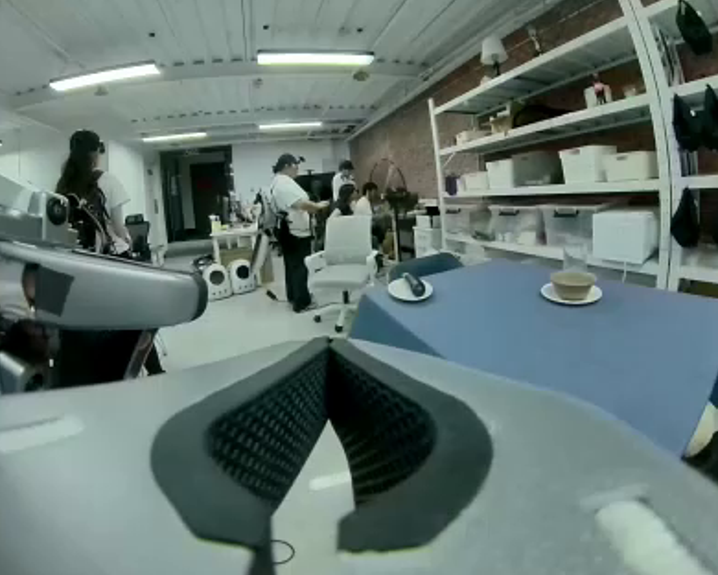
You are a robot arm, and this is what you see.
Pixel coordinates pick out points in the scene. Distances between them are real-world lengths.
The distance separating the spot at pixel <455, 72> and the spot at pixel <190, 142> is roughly four hundred seventy-four centimetres.
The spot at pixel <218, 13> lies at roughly one hundred forty-five centimetres from the camera.
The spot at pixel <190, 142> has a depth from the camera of four hundred twenty centimetres.
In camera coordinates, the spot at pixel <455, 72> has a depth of two hundred sixty centimetres.
